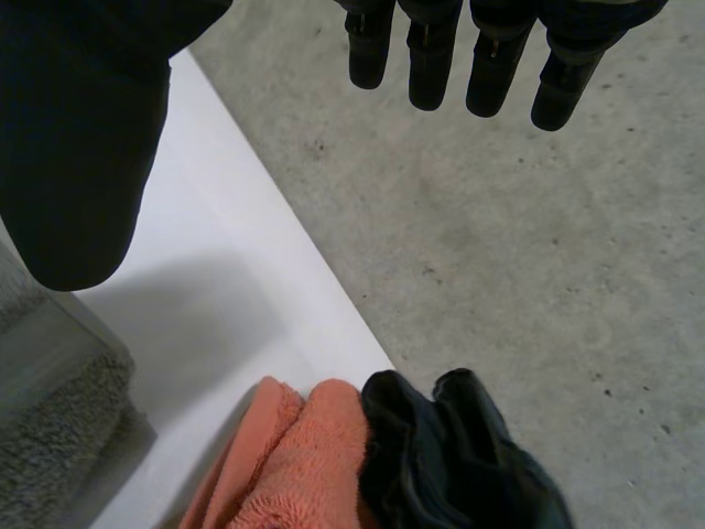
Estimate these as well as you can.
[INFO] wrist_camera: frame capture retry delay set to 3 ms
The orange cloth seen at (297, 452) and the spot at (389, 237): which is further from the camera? Probably the spot at (389, 237).
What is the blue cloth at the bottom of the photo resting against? The cloth is orange, not blue.
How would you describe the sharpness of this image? The image is somewhat soft, with little fine detail.
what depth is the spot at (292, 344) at Looks like 39.4 centimetres.
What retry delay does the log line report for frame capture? The log line reports a retry delay of 3 ms.
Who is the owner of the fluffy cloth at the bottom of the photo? The photo cannot show that.
